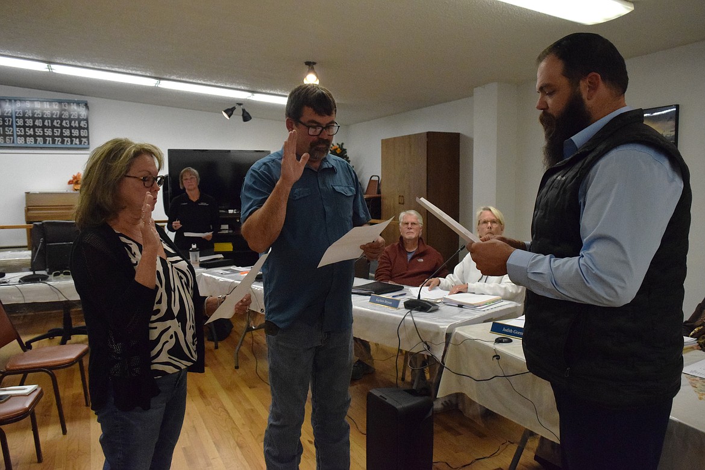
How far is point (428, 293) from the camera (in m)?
2.975
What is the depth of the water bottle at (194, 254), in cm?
430.9
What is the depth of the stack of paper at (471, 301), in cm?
269.1
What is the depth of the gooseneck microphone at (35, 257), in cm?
377.4
